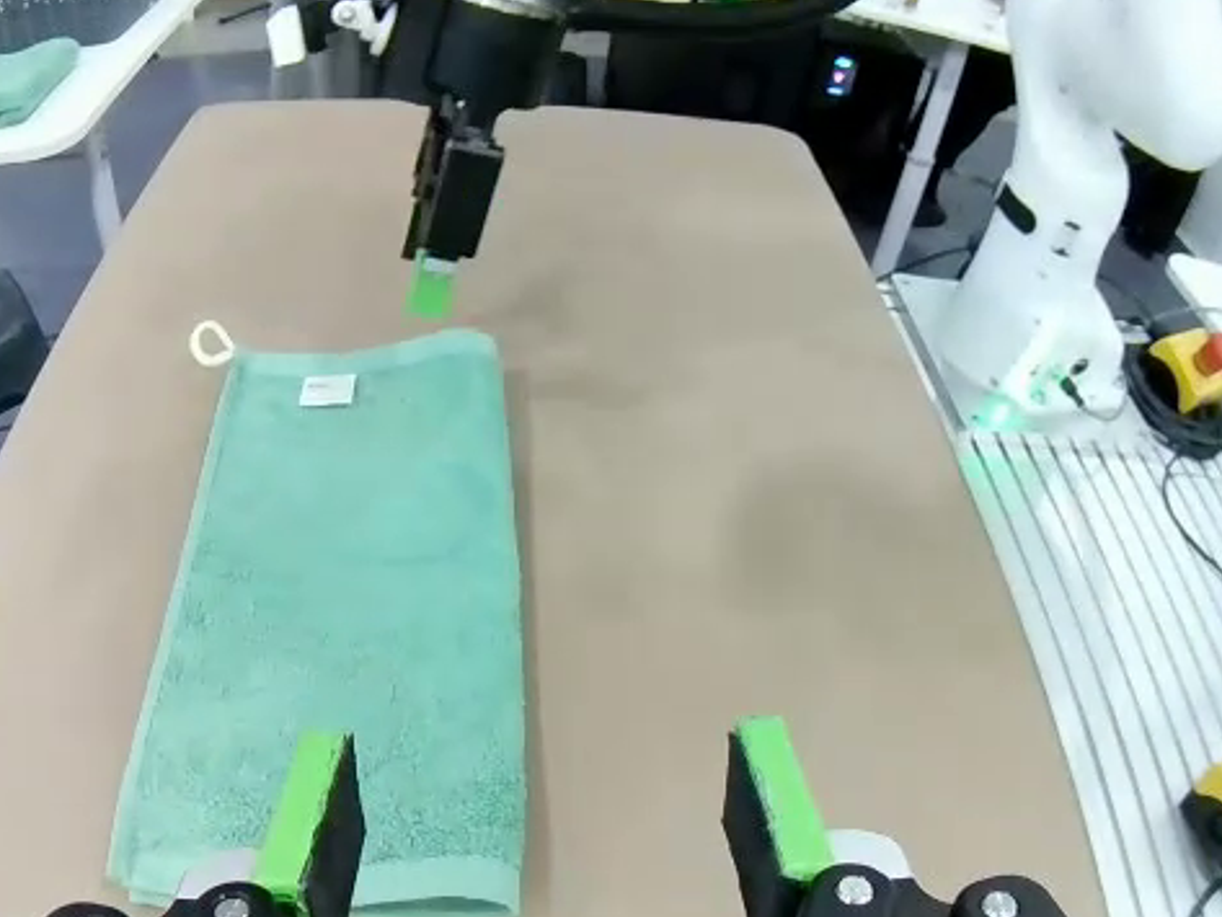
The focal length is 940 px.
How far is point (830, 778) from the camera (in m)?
0.412
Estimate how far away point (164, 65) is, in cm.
307.8
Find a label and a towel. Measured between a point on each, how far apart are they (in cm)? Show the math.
Label: at (334, 388), depth ≈ 55.8 cm
Towel: at (347, 595), depth ≈ 45.8 cm
Offset across the image ≈ 12.1 cm
Depth offset = 55.8 − 45.8 = 10.0 cm
Total distance = √(offset across the image² + depth offset²) = √(12.1² + 10.0²) = 15.7 cm
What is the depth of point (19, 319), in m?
1.321
